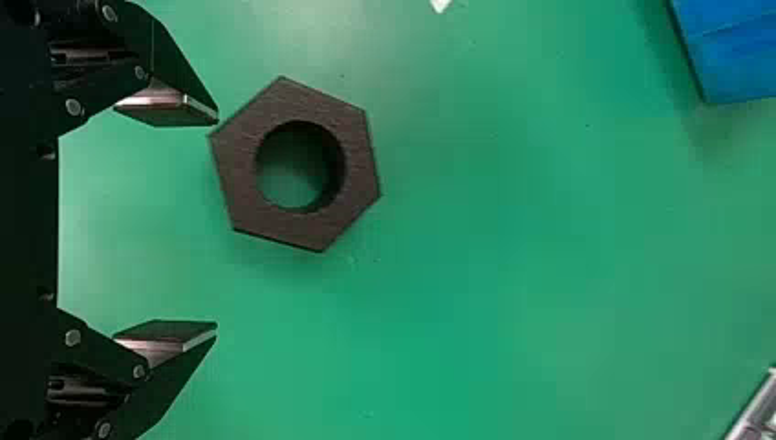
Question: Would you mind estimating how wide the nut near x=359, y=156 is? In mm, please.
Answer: Something like 87 mm.

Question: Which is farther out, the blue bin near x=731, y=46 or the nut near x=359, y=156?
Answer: The blue bin is deeper.

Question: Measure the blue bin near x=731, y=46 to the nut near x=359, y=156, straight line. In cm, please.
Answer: It comes to 35.4 cm.

